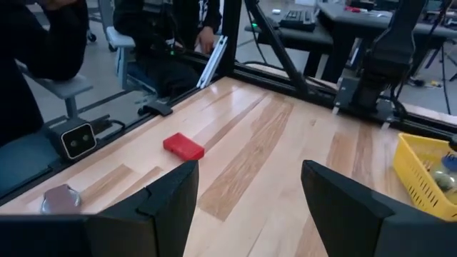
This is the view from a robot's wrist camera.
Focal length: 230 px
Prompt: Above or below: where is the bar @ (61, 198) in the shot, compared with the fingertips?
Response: The bar @ (61, 198) appears below the fingertips in the shot.

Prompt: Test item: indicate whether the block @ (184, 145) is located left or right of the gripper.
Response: I'm going with left.

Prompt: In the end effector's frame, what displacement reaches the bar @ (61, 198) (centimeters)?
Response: Go 20.5 cm to the left, 11.3 cm down and 12.6 cm forward.

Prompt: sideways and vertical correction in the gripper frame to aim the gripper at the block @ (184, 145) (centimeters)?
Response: In the tool frame, pointing the fingers straight at the block @ (184, 145) calls for a shift of 8.1 cm to the left and 9.8 cm down.

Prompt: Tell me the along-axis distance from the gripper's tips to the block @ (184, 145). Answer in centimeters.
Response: 24.2 cm ahead.

